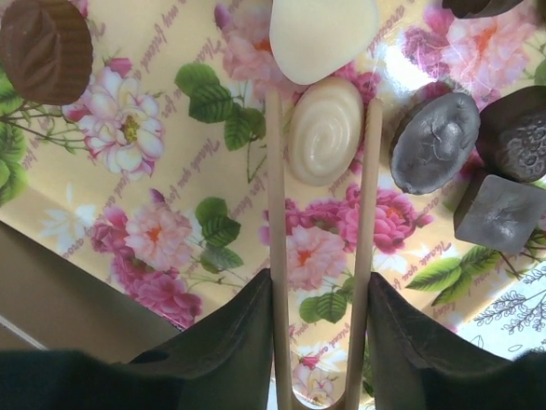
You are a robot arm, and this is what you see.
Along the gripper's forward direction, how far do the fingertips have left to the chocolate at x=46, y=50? The along-axis distance from the fingertips to the chocolate at x=46, y=50 works out to 1.9 in.
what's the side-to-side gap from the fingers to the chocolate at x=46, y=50 To be in line with the chocolate at x=46, y=50, the fingertips should slide 3.6 in to the left.
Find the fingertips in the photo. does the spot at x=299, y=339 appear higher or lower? In the photo, the spot at x=299, y=339 appears lower than the fingertips.
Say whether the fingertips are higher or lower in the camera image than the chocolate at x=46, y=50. The fingertips are lower in the camera image.
